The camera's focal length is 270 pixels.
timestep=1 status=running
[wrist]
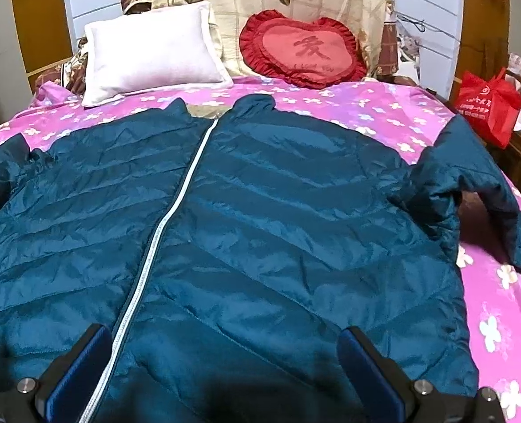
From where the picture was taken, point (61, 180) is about 0.283 meters away.
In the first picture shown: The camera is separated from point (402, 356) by 0.145 meters.
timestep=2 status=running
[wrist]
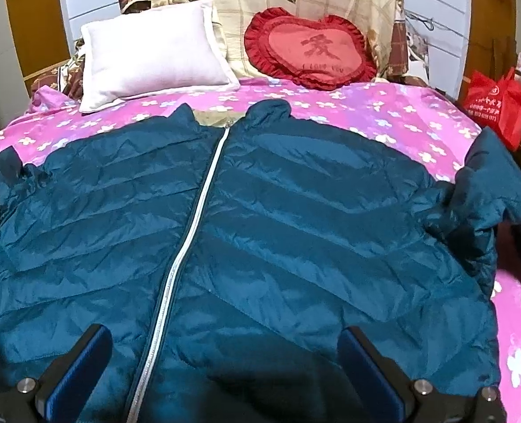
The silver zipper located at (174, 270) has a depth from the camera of 0.190 meters.
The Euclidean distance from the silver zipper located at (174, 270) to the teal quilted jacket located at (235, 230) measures 0.063 meters.
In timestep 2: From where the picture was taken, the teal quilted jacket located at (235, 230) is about 0.228 meters away.
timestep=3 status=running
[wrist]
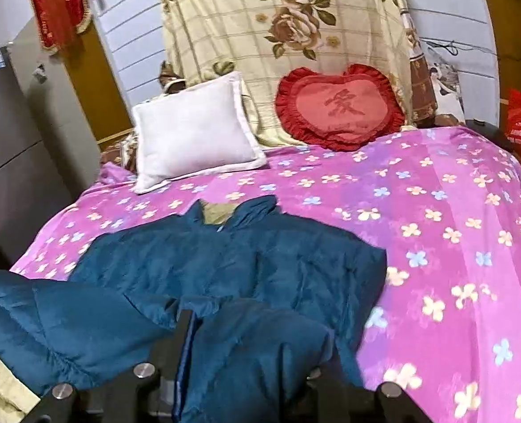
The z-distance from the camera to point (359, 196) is 0.543 meters.
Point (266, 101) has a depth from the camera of 0.952 meters.
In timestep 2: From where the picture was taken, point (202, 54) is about 0.644 meters away.
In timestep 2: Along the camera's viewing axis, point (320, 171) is 0.312 meters out.
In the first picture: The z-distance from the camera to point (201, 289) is 0.176 meters.
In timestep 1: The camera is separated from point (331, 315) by 0.169 meters.
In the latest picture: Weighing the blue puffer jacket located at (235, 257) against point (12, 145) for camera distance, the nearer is the blue puffer jacket located at (235, 257).
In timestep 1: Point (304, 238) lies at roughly 0.220 meters from the camera.
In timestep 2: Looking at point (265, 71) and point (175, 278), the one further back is point (265, 71).
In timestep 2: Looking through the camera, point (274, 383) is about 0.127 meters away.
